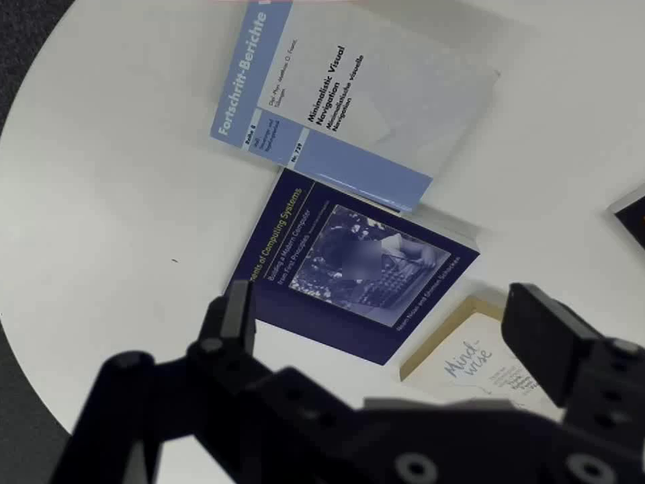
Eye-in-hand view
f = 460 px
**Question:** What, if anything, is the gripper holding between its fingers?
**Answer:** The gripper does not appear to be holding anything.

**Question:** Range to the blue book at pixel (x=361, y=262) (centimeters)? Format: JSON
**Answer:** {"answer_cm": 51.7}

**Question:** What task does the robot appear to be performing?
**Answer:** Possibly preparing to pick up a book.

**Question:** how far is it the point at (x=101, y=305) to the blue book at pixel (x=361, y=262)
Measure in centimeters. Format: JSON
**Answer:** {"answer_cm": 34.3}

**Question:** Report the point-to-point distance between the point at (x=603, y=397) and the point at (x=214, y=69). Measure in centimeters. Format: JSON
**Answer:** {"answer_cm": 40.1}

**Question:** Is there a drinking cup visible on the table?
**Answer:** No, there is not.

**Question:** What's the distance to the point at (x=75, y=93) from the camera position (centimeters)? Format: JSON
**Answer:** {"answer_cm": 42.7}

